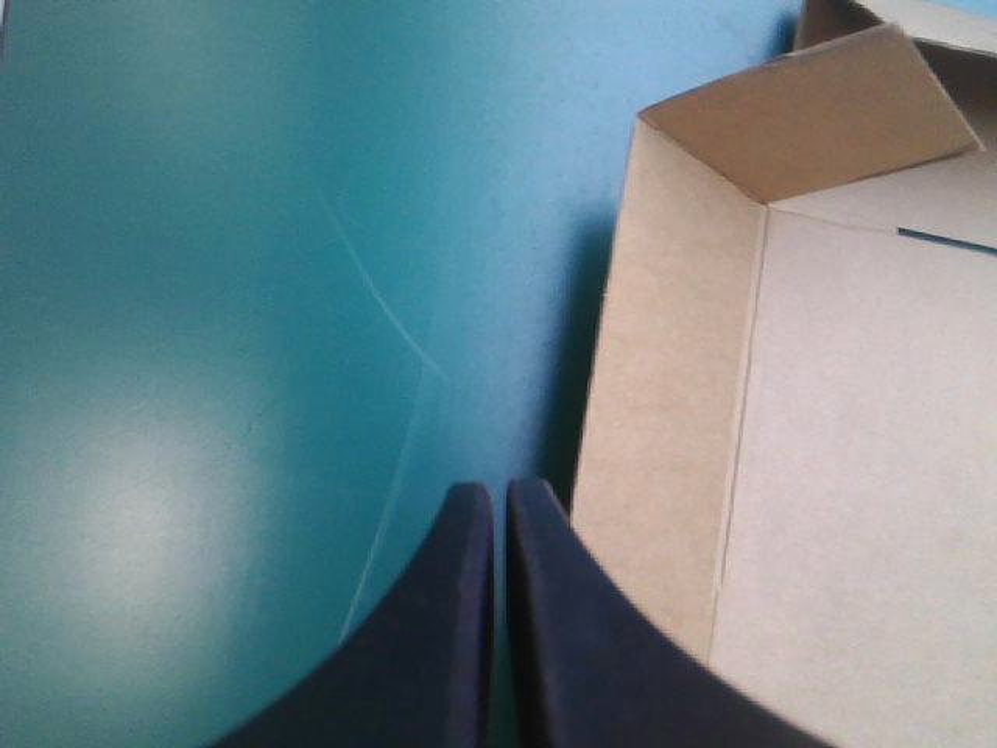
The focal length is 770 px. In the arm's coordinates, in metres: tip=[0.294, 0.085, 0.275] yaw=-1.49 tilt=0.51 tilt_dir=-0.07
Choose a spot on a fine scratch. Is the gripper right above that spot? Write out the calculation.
Fine scratch: pixel (416, 349)
Spot straight below the gripper: (458, 478)
Offset right in the picture ≈ -0.017 m
Offset up in the picture ≈ 0.056 m
Picture right, in the arm's axes = (cos(yaw), sin(yaw)) = (cos(-1.49), sin(-1.49)) = (0.081, -0.997)
Picture up, in the arm's axes = (-sin(yaw), cos(yaw)) = (0.997, 0.081)
Move = offset right · picture right + offset up · picture up = -0.017 · (0.081, -0.997) + 0.056 · (0.997, 0.081) = (0.054, 0.021) m
Goal = tip + move = (0.294, 0.085) + (0.054, 0.021) = (0.348, 0.106) m
Length of the move = √(0.054² + 0.021²) = 0.058 m
Lined up (within 0.02 m)? 0.058 ≥ 0.02, so no
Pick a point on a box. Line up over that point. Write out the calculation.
Box: pixel (787, 482)
Spot straight below the gripper: (458, 478)
Offset right in the picture ≈ 0.141 m
Offset up in the picture ≈ -0.005 m
Picture right, in the arm's axes = (cos(yaw), sin(yaw)) = (cos(-1.49), sin(-1.49)) = (0.081, -0.997)
Picture up, in the arm's axes = (-sin(yaw), cos(yaw)) = (0.997, 0.081)
Move = offset right · picture right + offset up · picture up = 0.141 · (0.081, -0.997) + (-0.005) · (0.997, 0.081) = (0.006, -0.141) m
Goal = tip + move = (0.294, 0.085) + (0.006, -0.141) = (0.300, -0.056) m
Length of the move = √(0.006² + (-0.141)²) = 0.141 m
Already lined up (within 0.02 m)? 0.141 ≥ 0.02, so no
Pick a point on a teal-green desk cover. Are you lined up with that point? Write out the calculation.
Teal-green desk cover: pixel (306, 232)
Spot straight below the gripper: (458, 478)
Offset right in the picture ≈ -0.064 m
Offset up in the picture ≈ 0.107 m
Picture right, in the arm's axes = (cos(yaw), sin(yaw)) = (cos(-1.49), sin(-1.49)) = (0.081, -0.997)
Picture up, in the arm's axes = (-sin(yaw), cos(yaw)) = (0.997, 0.081)
Move = offset right · picture right + offset up · picture up = -0.064 · (0.081, -0.997) + 0.107 · (0.997, 0.081) = (0.101, 0.072) m
Goal = tip + move = (0.294, 0.085) + (0.101, 0.072) = (0.395, 0.157) m
Length of the move = √(0.101² + 0.072²) = 0.124 m
Lined up (within 0.02 m)? 0.124 ≥ 0.02, so no
